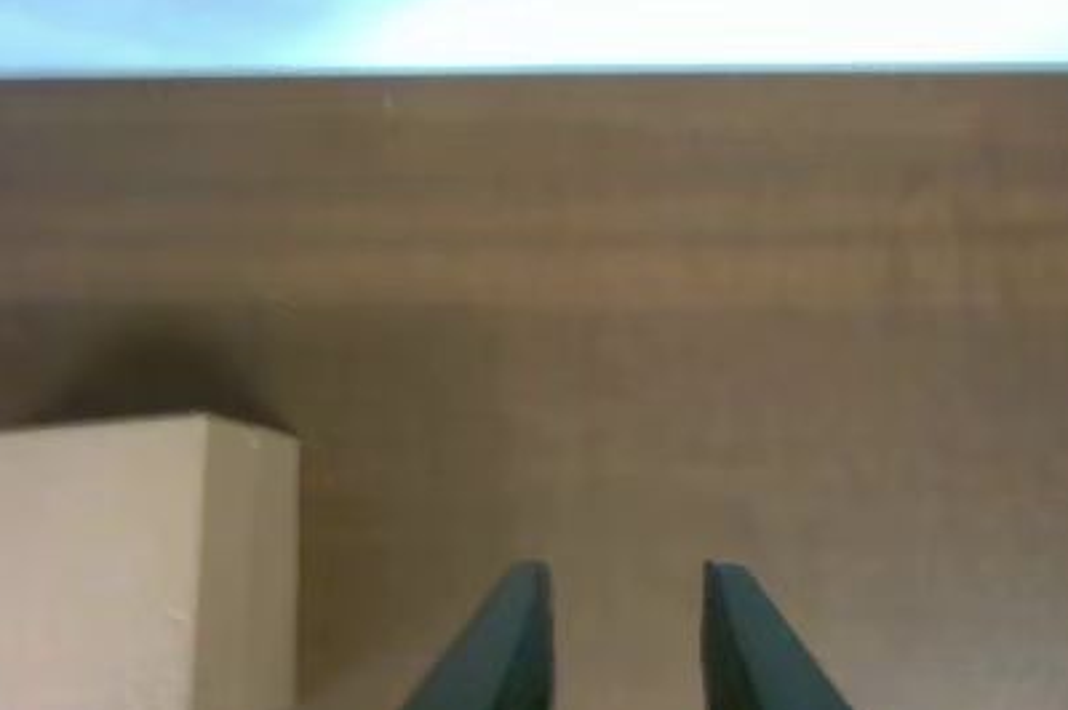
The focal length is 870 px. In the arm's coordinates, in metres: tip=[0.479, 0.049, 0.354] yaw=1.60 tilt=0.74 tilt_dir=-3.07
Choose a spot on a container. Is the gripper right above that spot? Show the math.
Container: at (38, 585)
Going straight down, the gripper lands at: (662, 571)
Error right in the image ~ -0.252 m
Error up in the image ~ -0.008 m
Image right, in the arm's axes = (cos(yaw), sin(yaw)) = (cos(1.60), sin(1.60)) = (-0.029, 1.000)
Image up, in the arm's axes = (-sin(yaw), cos(yaw)) = (-1.000, -0.029)
Move = error right * image right + error up * image up = -0.252 * (-0.029, 1.000) + (-0.008) * (-1.000, -0.029) = (0.015, -0.252) m
Goal = tip + move = (0.479, 0.049) + (0.015, -0.252) = (0.494, -0.203) m
Length of the move = sqrt(0.015**2 + (-0.252)**2) = 0.252 m
Lined up (within 0.02 m)? 0.252 >= 0.02, so no
